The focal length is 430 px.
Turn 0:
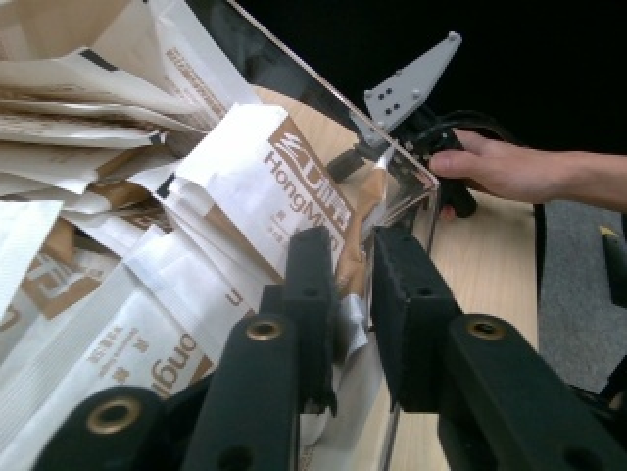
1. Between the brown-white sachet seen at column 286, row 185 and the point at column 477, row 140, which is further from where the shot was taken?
the point at column 477, row 140
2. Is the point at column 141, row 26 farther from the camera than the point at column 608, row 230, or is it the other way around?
the point at column 608, row 230
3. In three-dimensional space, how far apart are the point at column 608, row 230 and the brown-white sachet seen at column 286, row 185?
164.4 centimetres
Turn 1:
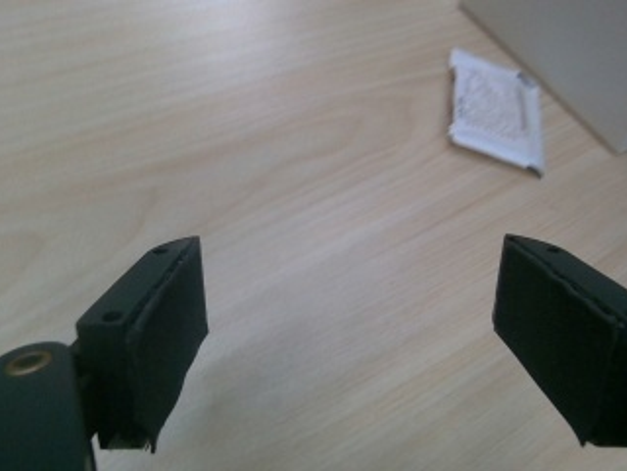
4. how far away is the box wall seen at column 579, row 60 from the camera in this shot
20.5 centimetres
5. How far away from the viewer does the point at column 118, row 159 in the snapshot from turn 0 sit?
12.2 centimetres
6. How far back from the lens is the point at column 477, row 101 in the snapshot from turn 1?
21.2 centimetres
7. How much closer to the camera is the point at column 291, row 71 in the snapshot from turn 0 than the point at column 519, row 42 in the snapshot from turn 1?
8.8 centimetres
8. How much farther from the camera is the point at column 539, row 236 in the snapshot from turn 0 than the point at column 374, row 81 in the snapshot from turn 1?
24.6 centimetres
